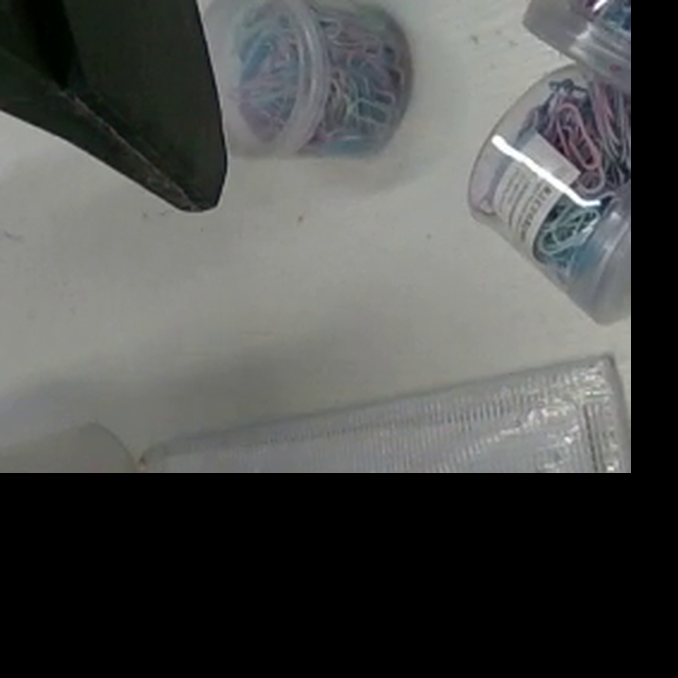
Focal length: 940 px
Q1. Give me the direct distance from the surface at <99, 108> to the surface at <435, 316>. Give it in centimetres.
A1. 25.4cm or so.

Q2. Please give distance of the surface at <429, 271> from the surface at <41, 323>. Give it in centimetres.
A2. Looks like 23.9cm.

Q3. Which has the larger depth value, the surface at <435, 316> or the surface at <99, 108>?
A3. It would be the surface at <435, 316>.

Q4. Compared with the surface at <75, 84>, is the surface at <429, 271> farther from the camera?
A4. yes

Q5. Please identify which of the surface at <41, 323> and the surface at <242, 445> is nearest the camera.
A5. The surface at <242, 445> is the nearer one.

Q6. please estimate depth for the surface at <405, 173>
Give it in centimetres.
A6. I'd say 35.0cm.

